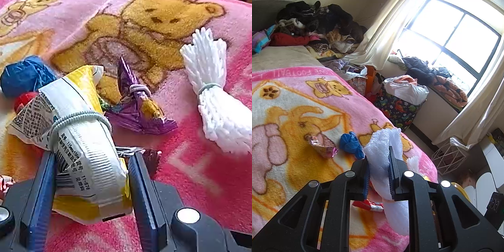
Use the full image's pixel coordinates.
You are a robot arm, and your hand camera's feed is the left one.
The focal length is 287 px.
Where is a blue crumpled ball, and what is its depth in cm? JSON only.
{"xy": [25, 73], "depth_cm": 34.3}
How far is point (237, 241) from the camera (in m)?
0.069
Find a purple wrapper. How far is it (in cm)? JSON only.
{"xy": [137, 101], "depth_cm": 25.0}
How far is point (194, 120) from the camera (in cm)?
24.1
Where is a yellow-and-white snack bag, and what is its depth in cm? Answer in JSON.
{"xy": [81, 139], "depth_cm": 11.4}
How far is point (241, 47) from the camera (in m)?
0.273
